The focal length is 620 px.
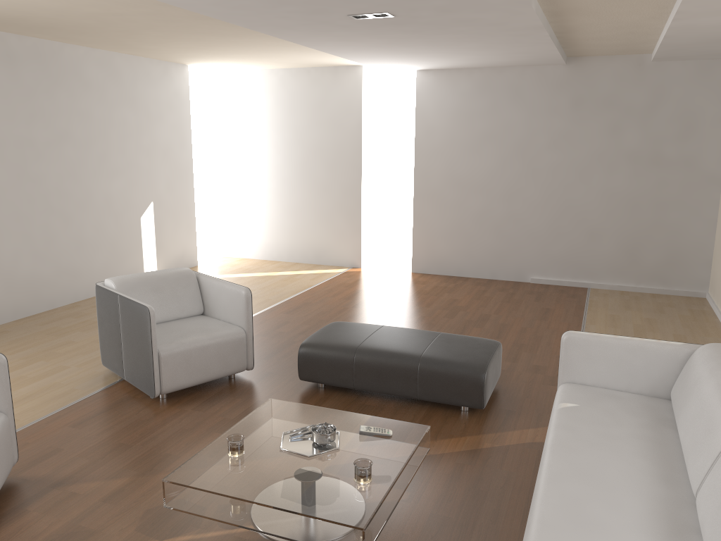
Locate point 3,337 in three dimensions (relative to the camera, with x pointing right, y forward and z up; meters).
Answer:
(-3.07, 5.37, -0.57)

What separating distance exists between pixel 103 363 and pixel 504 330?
335cm

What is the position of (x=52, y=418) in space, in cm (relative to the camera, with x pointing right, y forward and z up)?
(-189, 382, -90)

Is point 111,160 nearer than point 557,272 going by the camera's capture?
Yes

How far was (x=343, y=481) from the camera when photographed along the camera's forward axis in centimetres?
258

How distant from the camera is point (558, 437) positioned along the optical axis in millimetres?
2787

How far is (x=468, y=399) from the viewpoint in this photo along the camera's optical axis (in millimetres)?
3838

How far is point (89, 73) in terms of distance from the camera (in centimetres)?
645

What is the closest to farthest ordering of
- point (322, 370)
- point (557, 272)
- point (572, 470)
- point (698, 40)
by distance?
point (572, 470) → point (322, 370) → point (698, 40) → point (557, 272)

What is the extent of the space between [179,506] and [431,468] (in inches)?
51.7

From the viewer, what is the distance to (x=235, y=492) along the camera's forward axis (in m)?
2.49

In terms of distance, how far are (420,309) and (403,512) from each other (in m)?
3.54

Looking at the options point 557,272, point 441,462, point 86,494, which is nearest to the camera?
point 86,494

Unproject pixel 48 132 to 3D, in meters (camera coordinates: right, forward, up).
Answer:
(-3.02, 6.05, 1.33)

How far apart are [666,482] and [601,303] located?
173 inches

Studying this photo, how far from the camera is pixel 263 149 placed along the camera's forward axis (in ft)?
28.0

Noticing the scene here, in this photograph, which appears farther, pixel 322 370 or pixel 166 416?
pixel 322 370

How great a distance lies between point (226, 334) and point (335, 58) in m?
4.11

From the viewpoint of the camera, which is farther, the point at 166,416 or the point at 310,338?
the point at 310,338

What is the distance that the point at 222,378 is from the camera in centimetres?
447

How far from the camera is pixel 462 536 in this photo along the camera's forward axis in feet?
8.88

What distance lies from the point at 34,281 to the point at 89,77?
2.18 m

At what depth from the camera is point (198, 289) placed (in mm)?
4754
